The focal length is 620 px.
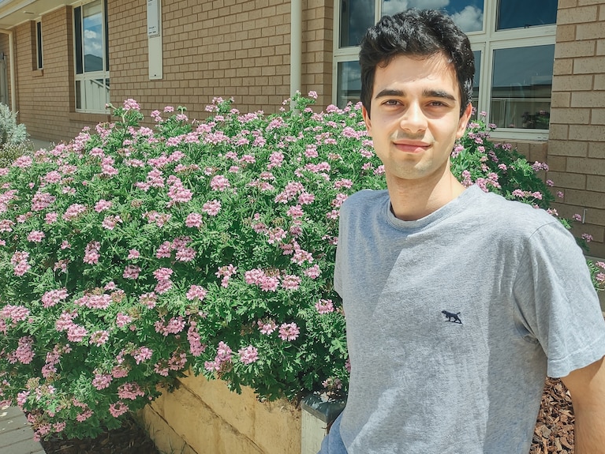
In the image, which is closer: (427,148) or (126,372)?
(427,148)

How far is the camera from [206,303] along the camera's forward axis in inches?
100

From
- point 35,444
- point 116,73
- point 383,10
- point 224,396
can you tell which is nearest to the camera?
point 224,396

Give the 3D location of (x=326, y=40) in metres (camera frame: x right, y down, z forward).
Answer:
(0.28, -2.12, 7.11)

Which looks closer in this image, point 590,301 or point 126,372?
point 590,301

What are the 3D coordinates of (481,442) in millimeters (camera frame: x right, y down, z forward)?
(378, 455, 1314)

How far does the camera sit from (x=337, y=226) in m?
2.77

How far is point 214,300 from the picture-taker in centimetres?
250

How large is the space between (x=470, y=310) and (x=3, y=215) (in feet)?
10.6

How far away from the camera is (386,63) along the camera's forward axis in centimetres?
142

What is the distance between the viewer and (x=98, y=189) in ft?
10.8

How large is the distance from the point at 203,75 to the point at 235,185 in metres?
6.28

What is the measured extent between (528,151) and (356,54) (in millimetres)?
2420

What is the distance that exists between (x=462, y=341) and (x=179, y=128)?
340cm

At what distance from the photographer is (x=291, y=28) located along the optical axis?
7168 mm

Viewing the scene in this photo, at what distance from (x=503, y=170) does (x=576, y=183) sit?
1.37m

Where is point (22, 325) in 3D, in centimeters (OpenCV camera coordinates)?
(-132, 47, 297)

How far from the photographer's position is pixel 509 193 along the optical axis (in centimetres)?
348

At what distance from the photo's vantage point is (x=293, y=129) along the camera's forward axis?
4111 millimetres

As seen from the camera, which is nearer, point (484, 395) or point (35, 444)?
point (484, 395)

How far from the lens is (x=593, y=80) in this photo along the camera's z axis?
4.72 meters

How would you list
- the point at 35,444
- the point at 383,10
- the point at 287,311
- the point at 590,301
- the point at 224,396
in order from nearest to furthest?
the point at 590,301, the point at 287,311, the point at 224,396, the point at 35,444, the point at 383,10

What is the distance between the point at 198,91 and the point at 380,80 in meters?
7.99
